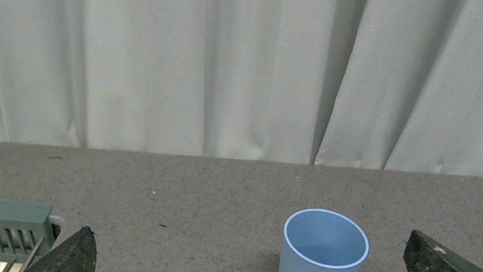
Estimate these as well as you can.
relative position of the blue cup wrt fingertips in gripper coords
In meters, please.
0.109 metres right, then 0.203 metres down, then 0.228 metres forward
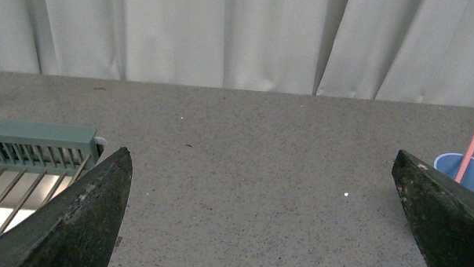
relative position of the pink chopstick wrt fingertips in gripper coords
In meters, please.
0.260 metres right, then 0.188 metres down, then 0.194 metres forward
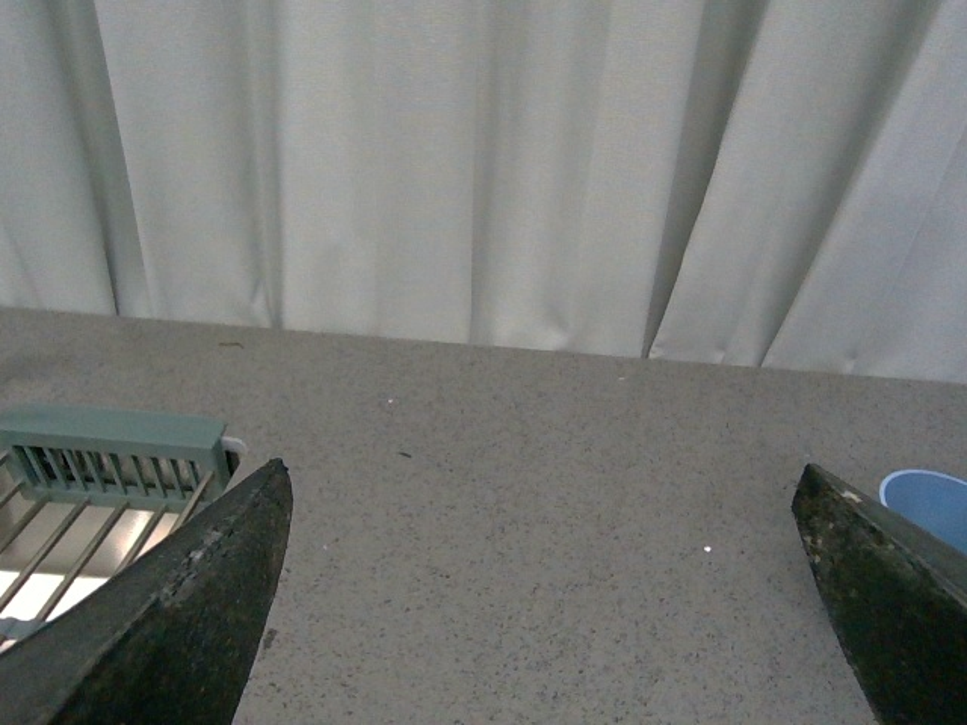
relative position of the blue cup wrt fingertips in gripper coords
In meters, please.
0.279 metres right, then 0.200 metres down, then 0.217 metres forward
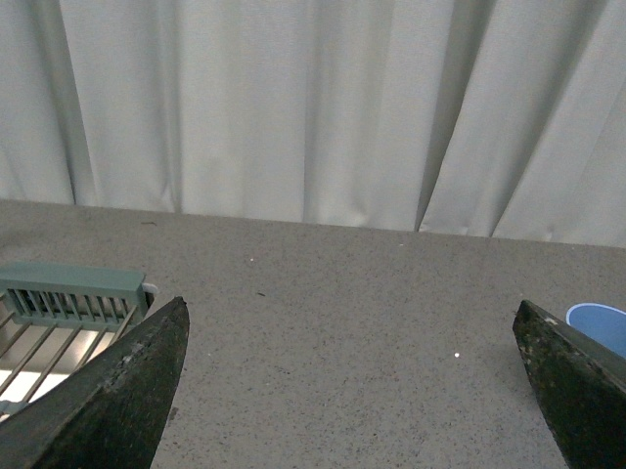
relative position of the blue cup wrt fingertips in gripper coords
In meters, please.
0.280 metres right, then 0.200 metres down, then 0.216 metres forward
